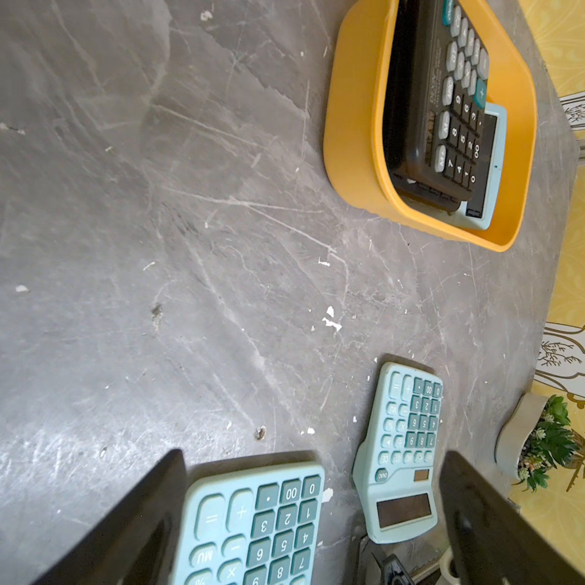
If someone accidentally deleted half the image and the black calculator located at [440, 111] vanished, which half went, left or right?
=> Right.
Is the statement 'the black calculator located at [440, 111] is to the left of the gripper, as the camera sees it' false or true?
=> False.
